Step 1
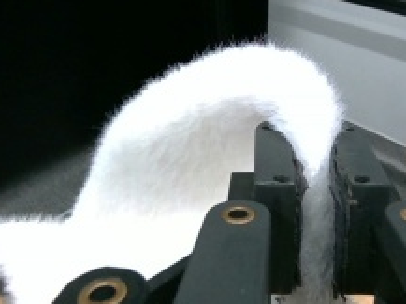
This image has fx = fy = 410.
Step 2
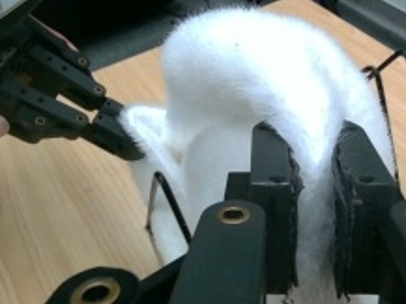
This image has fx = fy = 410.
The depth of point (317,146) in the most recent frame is 0.1 m.
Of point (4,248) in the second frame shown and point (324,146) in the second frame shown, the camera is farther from point (4,248) in the second frame shown.
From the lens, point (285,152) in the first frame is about 0.1 m away.
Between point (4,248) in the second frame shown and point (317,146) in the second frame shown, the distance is 0.3 m.
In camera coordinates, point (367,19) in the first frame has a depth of 1.3 m.
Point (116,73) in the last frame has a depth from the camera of 0.5 m.
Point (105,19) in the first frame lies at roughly 1.4 m from the camera.
